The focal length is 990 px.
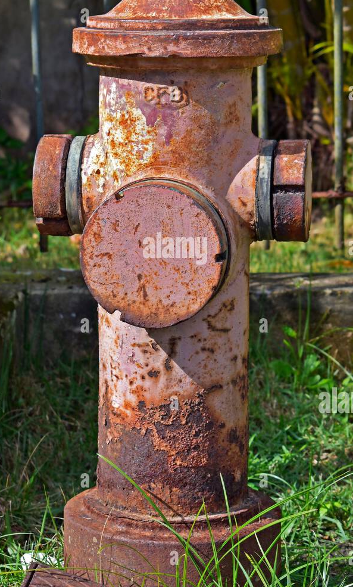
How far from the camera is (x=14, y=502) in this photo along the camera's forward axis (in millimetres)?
2642

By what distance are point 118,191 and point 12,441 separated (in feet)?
3.85

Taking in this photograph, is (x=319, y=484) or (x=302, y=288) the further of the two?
(x=302, y=288)

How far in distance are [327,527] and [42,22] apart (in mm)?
3566

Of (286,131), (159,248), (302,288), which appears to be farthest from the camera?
(286,131)

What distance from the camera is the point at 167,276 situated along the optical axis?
2.05m

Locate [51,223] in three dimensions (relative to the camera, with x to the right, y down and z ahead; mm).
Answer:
(-283, -158, 2237)

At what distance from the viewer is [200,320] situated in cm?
213

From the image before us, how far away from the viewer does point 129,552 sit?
7.04 feet

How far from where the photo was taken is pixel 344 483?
280cm

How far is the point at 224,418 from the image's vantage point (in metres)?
2.19

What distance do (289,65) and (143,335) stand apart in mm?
2921

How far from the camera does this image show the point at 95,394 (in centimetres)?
318

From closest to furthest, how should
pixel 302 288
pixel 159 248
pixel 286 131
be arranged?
pixel 159 248, pixel 302 288, pixel 286 131

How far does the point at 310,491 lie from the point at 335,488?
294 millimetres

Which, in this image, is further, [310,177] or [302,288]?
[302,288]

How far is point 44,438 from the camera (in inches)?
114

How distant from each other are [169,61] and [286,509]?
3.91 feet

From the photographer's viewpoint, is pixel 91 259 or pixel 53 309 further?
pixel 53 309

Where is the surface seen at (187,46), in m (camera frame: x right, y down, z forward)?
(0.02, -0.50, 1.99)

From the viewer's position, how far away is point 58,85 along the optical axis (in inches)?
212

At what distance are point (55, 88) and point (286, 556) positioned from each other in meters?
3.67

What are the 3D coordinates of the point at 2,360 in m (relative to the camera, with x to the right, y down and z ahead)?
(-0.55, 0.21, 3.11)
